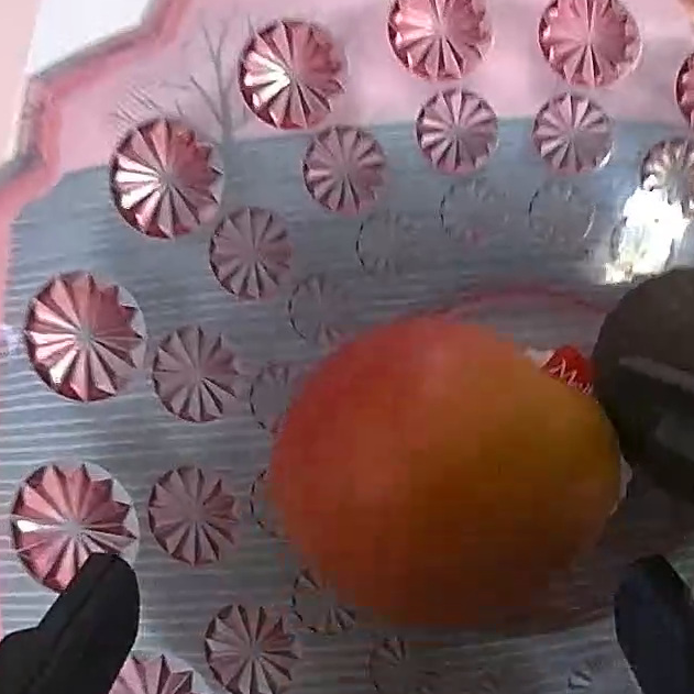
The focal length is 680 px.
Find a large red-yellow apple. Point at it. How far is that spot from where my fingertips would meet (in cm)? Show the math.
Where the fingertips would meet: pixel (367, 560), depth ~ 13.1 cm
Large red-yellow apple: pixel (437, 474), depth ~ 11.8 cm
Forward = object depth - fingertip depth = 11.8 - 13.1 = -1.3 cm
Right of the fingertips ~ 1.2 cm
Down from the fingertips ~ -1.9 cm
Distance = sqrt(forward**2 + right**2 + down**2) = sqrt((-1.3)**2 + 1.2**2 + (-1.9)**2) = 2.6 cm
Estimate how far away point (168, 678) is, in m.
0.13
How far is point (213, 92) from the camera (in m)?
0.16
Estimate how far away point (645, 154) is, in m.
0.18
